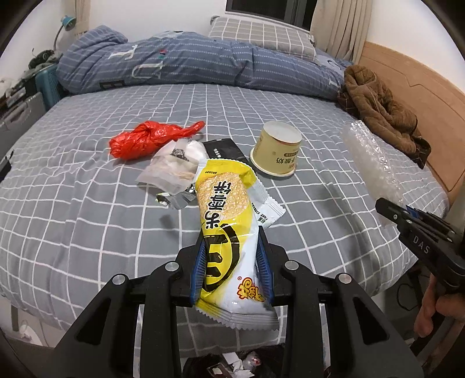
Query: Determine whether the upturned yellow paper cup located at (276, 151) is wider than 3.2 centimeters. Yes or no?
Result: yes
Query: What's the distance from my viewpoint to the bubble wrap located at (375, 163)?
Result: around 15.7 centimeters
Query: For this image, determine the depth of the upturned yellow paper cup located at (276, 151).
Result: around 25.9 centimeters
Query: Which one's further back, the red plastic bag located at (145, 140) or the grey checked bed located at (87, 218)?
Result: the red plastic bag
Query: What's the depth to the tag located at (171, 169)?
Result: around 23.2 centimeters
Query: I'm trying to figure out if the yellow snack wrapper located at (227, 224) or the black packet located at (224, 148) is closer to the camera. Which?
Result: the yellow snack wrapper
